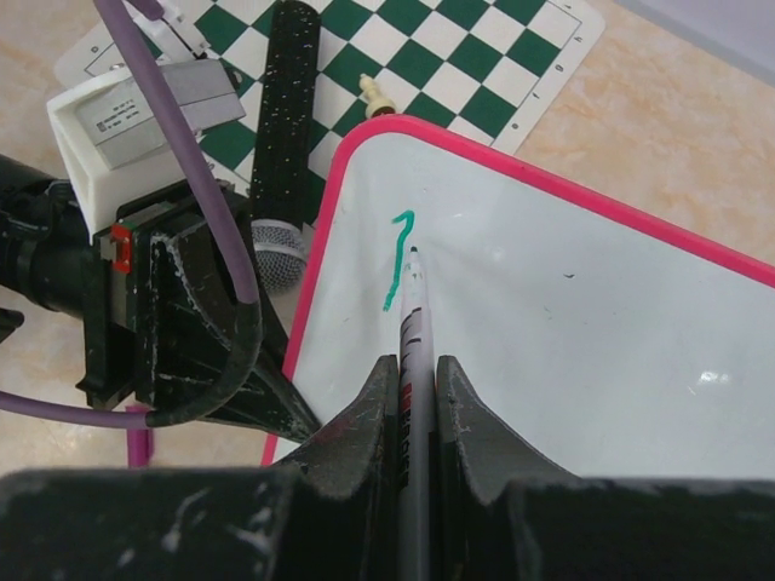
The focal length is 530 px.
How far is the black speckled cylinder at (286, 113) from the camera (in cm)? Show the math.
True size ≈ 3.8 cm
Endpoints: (260, 111), (312, 115)
Size in pixels = √((312 - 260)² + (115 - 111)²) = 52 px
Depth = focal length · true size / size in pixels = 530 · 3.8 / 52 = 38.7 cm
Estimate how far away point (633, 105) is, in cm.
45.2
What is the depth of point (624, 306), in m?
0.199
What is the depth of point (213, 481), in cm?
3.3
